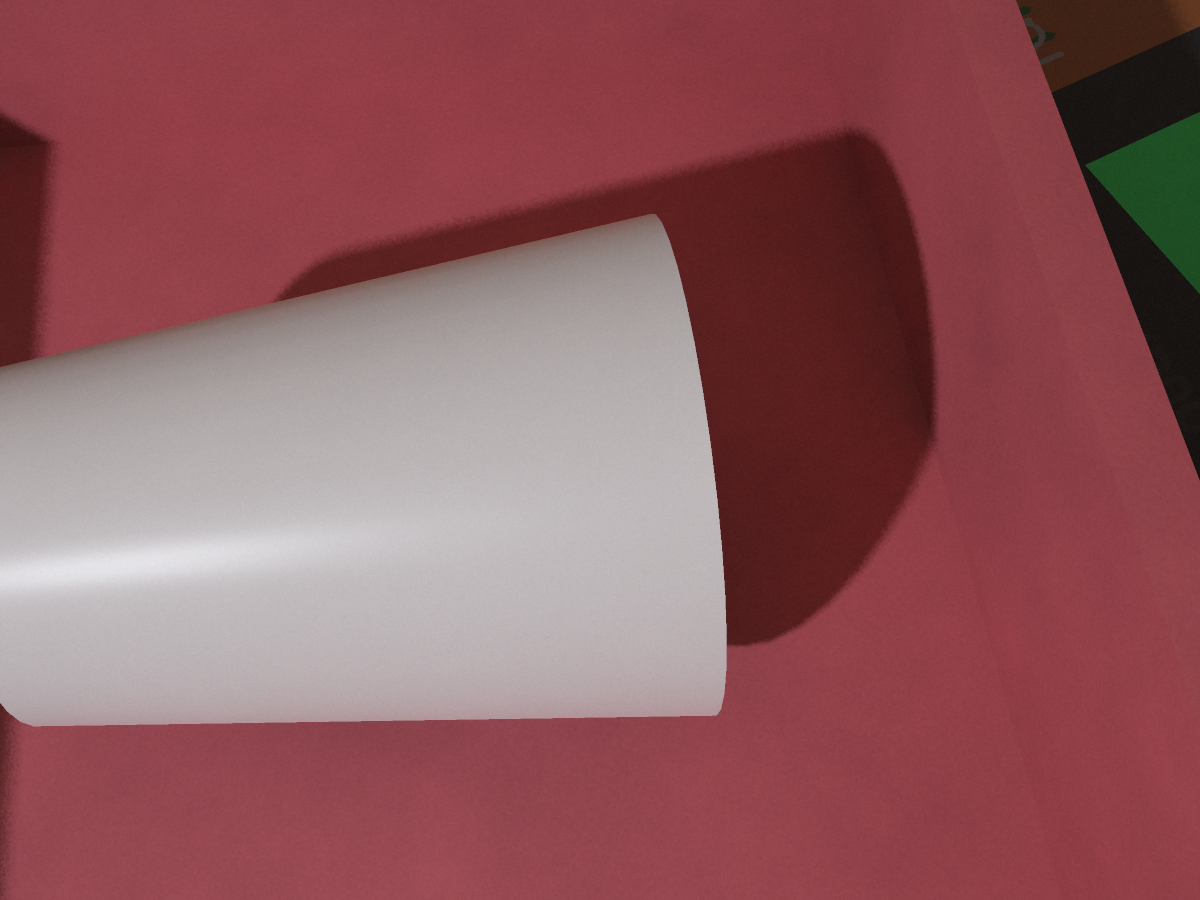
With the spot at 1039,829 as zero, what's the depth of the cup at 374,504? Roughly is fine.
-53 mm.
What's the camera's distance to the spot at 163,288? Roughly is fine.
296 mm.
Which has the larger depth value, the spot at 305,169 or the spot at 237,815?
The spot at 305,169.
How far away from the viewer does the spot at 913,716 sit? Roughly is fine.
251 mm.
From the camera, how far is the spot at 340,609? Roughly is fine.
191 mm.
